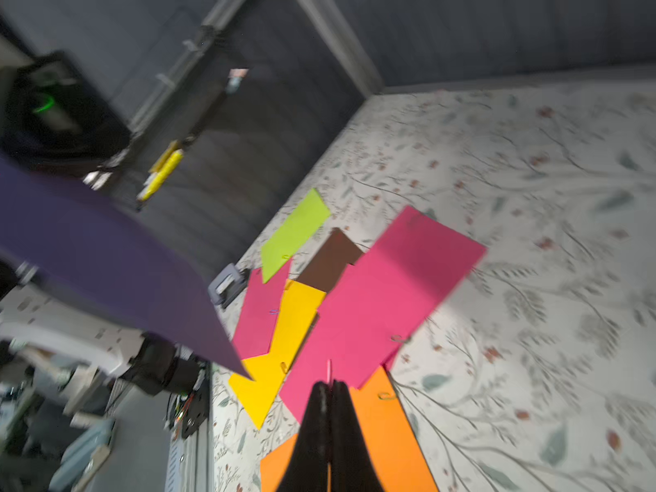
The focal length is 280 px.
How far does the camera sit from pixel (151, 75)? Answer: ~23.9 in
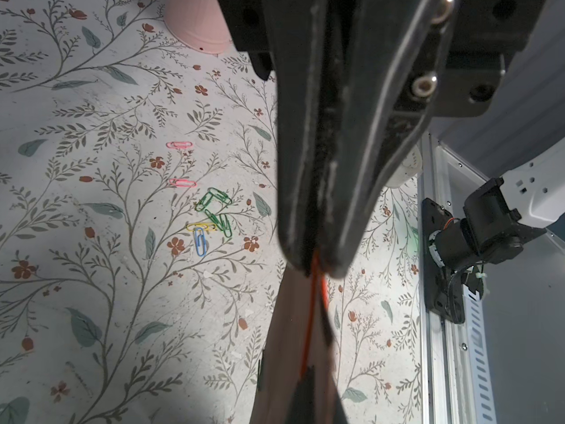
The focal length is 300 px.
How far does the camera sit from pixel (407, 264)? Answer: ~16.9 in
